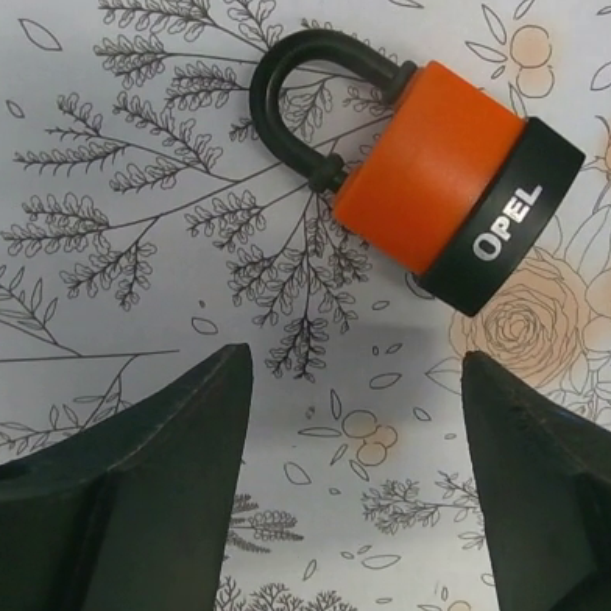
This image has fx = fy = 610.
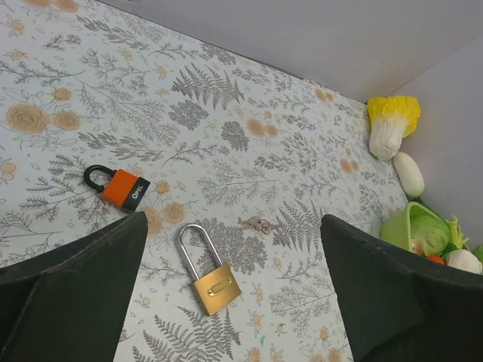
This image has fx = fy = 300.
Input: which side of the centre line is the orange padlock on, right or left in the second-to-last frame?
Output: Right
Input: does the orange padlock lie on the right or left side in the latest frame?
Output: Left
